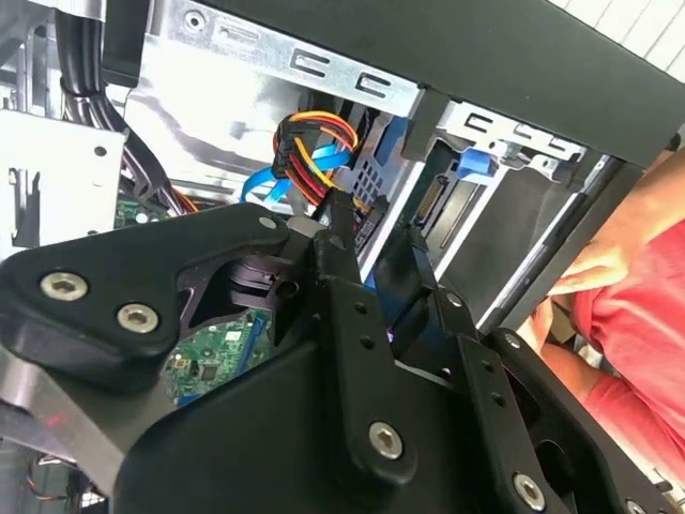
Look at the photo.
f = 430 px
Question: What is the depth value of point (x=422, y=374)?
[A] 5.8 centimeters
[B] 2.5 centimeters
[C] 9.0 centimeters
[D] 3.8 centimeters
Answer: C

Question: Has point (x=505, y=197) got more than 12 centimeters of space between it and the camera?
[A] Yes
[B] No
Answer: A

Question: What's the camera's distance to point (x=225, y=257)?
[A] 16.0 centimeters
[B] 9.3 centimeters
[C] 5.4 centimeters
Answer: B

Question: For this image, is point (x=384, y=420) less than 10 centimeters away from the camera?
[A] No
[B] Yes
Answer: B

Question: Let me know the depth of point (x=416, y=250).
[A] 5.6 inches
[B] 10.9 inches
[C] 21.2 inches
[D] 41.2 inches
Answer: A

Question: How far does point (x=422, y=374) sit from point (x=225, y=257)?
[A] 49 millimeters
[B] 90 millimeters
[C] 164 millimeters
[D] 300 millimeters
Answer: A

